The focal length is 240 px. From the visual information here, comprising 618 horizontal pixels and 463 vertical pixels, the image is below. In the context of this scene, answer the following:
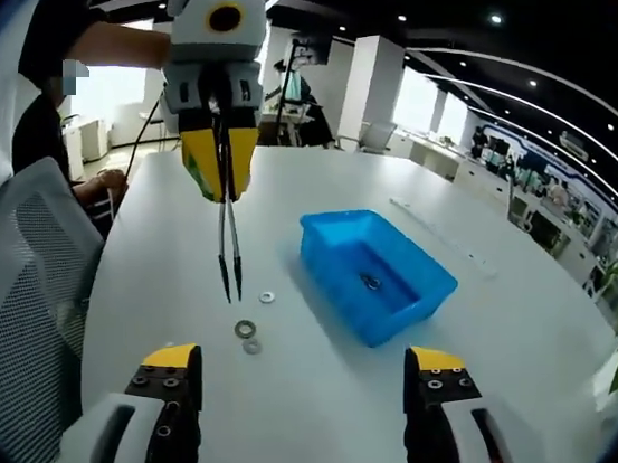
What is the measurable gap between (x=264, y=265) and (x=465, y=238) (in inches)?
17.34

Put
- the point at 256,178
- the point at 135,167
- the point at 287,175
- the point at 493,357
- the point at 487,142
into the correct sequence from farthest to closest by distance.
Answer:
1. the point at 487,142
2. the point at 135,167
3. the point at 287,175
4. the point at 256,178
5. the point at 493,357

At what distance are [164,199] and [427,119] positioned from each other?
5970 millimetres

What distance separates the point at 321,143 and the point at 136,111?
3.41 metres

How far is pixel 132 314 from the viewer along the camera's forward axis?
0.17 metres

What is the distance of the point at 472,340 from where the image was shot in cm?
21.3

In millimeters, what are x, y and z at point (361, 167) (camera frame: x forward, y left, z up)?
(760, -176, 216)

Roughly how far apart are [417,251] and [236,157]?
23.3 cm

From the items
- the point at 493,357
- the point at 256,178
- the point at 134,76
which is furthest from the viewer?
the point at 134,76

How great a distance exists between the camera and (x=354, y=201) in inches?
19.15

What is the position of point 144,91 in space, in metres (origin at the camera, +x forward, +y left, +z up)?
(2.840, 2.830, 2.505)

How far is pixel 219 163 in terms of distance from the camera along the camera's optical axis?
0.13m

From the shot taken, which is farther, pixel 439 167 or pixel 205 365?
pixel 439 167

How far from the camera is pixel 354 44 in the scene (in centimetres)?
365.7

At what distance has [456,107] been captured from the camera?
4.70m

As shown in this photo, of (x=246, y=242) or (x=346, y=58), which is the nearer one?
(x=246, y=242)

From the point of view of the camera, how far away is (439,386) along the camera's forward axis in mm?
88

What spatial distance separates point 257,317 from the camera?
0.21 metres

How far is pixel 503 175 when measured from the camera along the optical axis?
340.9cm

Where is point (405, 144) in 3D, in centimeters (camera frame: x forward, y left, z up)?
(294.6, -133.1, 121.4)

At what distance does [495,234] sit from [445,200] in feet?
0.65

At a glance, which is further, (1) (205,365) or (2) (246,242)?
(2) (246,242)

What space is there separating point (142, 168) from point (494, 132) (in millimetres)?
7081
